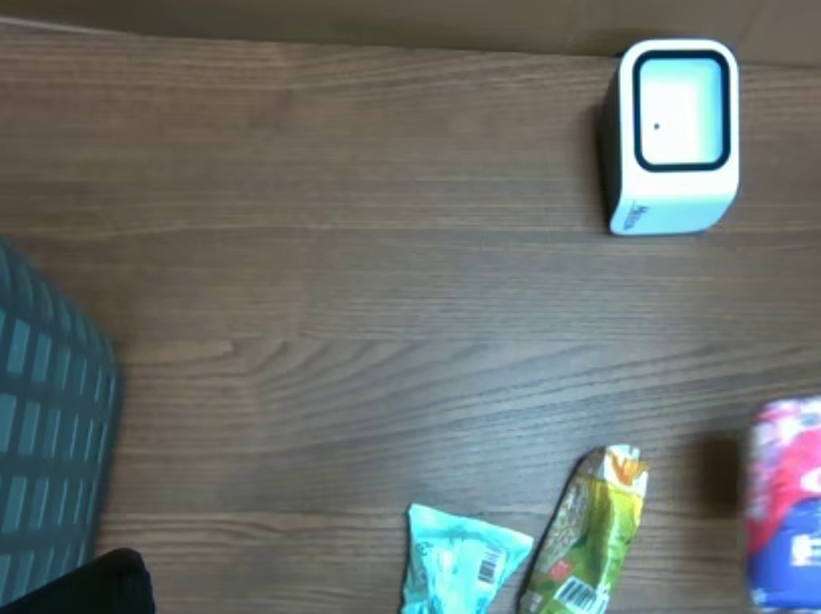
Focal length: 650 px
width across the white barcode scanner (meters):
0.100
